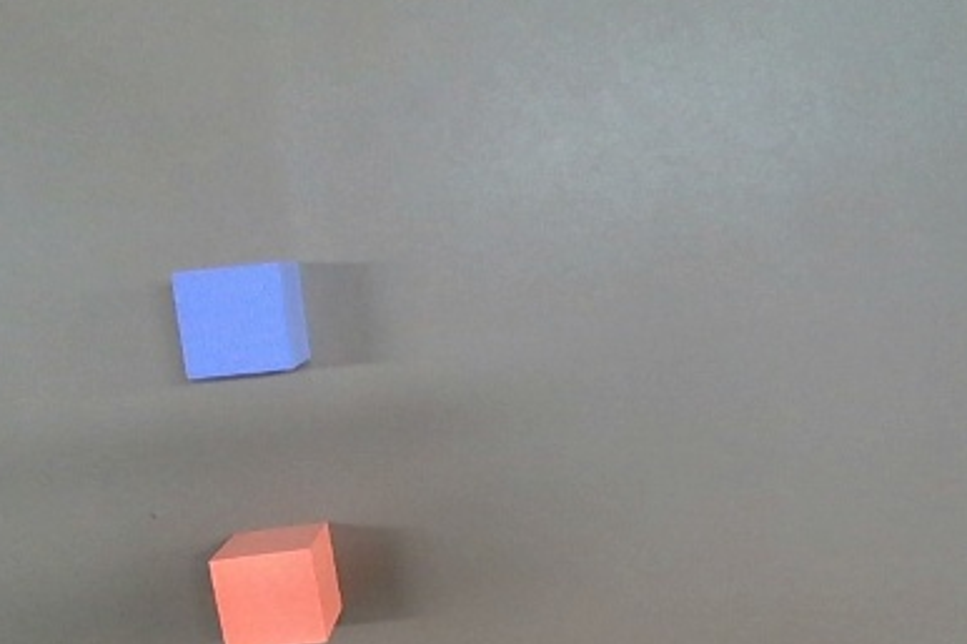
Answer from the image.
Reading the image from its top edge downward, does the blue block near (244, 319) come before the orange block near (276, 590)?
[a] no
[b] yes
[b] yes
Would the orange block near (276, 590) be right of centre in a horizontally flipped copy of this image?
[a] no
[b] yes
[b] yes
